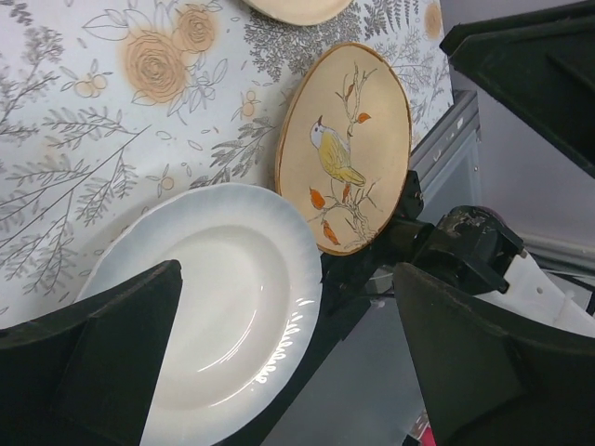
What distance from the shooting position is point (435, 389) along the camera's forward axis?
108 millimetres

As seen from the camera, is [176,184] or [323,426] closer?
[176,184]

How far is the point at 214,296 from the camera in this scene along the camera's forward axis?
29.8cm

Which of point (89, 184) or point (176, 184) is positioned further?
point (176, 184)

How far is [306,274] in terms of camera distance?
1.067 feet

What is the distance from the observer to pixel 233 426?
11.82 inches

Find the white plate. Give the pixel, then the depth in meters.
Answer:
[204,307], 0.294 meters

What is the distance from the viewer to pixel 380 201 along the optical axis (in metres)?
0.419

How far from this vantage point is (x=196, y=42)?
25.2 cm

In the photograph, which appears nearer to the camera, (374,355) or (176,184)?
(176,184)

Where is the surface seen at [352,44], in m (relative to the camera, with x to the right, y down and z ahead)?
(0.055, -0.161, 0.320)

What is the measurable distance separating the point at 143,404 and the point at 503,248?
13.89 inches

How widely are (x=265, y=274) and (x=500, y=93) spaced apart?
0.223m

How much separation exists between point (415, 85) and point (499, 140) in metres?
0.230

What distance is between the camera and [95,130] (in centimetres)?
22.2

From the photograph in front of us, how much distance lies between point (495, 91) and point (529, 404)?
13.6cm

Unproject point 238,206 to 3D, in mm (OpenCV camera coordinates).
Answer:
(-37, -14, 260)

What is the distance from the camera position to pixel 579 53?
0.144 metres
